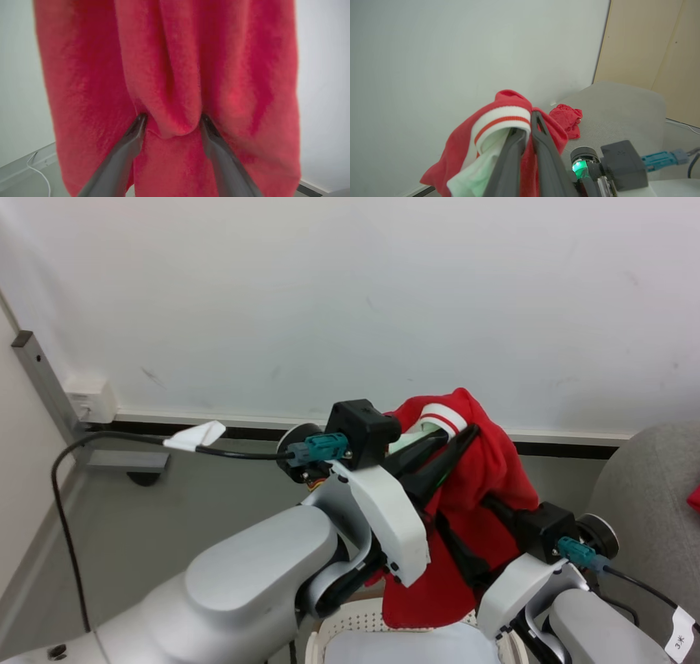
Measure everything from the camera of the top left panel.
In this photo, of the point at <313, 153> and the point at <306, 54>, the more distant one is the point at <313, 153>.
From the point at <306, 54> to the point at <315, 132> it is 291mm.
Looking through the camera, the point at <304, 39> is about 409mm away.
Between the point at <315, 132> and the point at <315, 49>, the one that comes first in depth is the point at <315, 49>.
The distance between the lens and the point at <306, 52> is 419mm.
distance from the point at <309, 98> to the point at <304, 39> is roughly 204mm
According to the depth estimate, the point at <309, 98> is 457mm from the camera.
